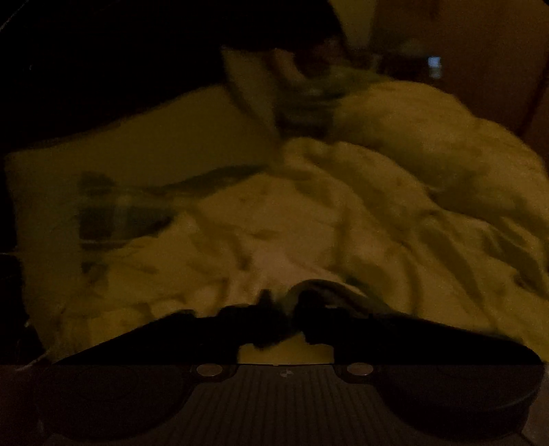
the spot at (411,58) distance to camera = 42 inches
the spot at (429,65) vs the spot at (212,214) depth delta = 27 inches
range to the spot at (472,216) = 15 inches
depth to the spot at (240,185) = 18 inches
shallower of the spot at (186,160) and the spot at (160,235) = the spot at (160,235)
